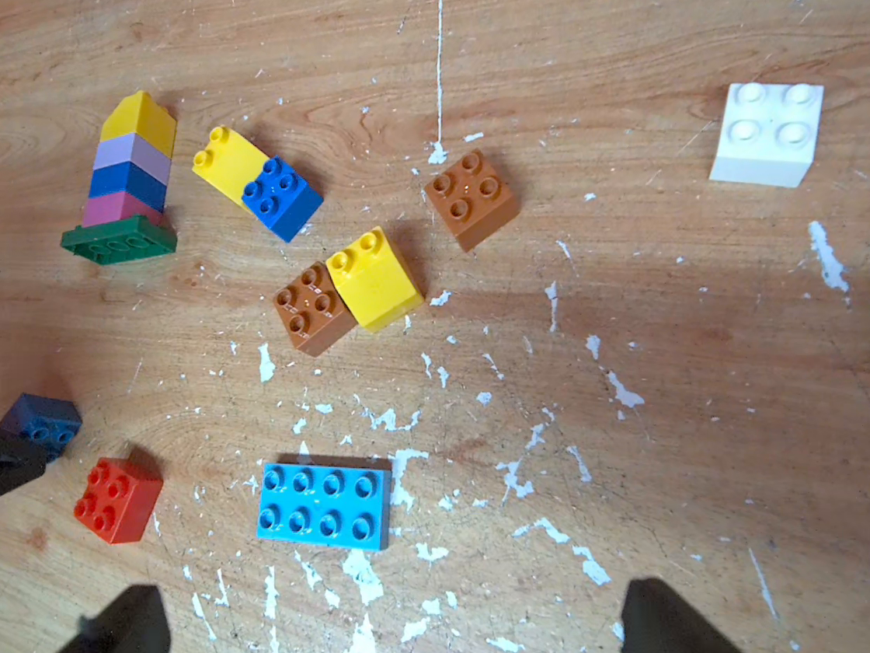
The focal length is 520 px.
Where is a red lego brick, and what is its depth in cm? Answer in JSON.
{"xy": [116, 506], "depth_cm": 27.2}
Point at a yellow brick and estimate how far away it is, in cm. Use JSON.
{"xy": [370, 279], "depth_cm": 24.8}
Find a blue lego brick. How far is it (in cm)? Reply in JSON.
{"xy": [323, 506], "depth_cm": 24.1}
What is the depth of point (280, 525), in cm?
24.6
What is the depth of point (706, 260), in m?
0.219
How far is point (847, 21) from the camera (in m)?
0.225
